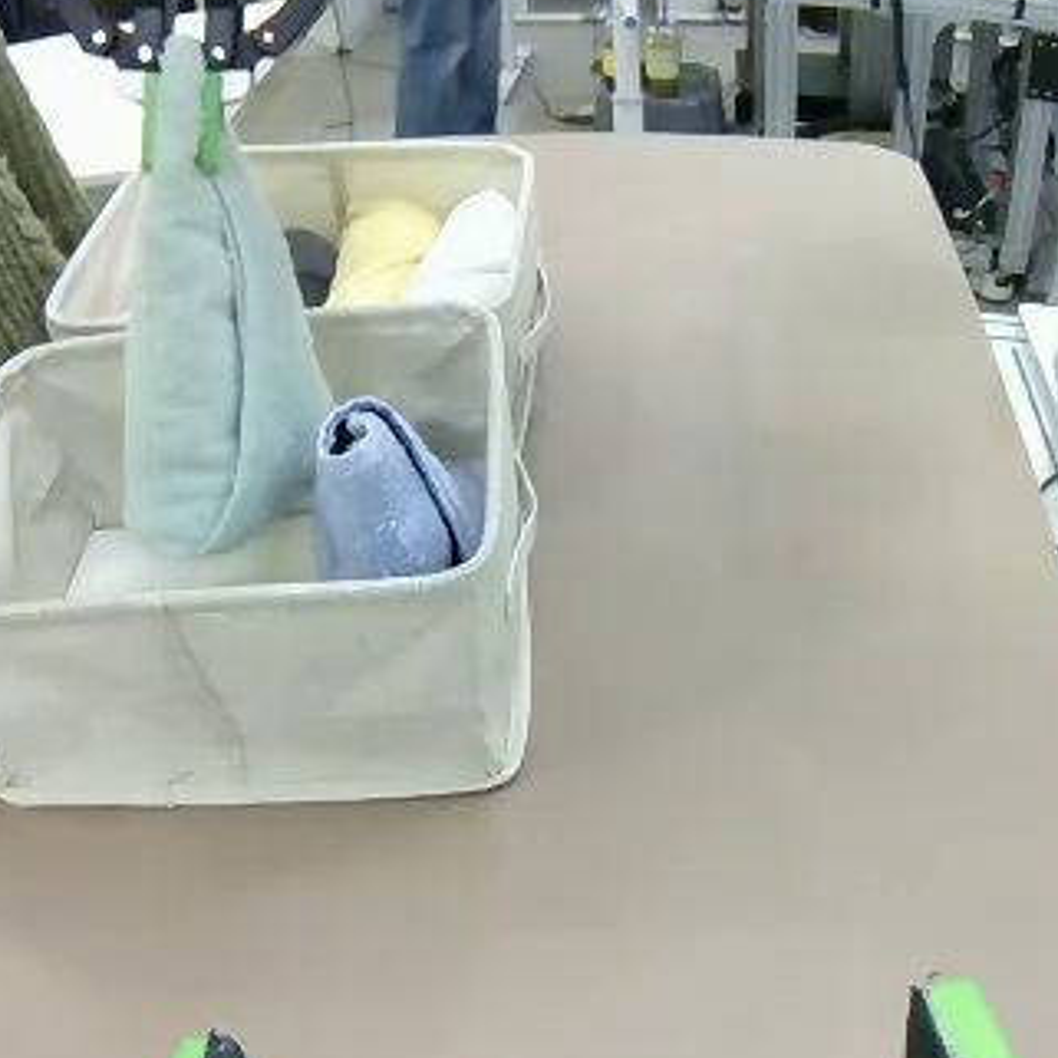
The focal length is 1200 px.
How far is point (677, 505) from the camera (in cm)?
69.7
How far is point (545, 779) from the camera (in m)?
0.58
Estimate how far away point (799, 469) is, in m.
0.71
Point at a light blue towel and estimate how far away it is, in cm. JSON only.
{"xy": [397, 512], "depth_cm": 48.8}
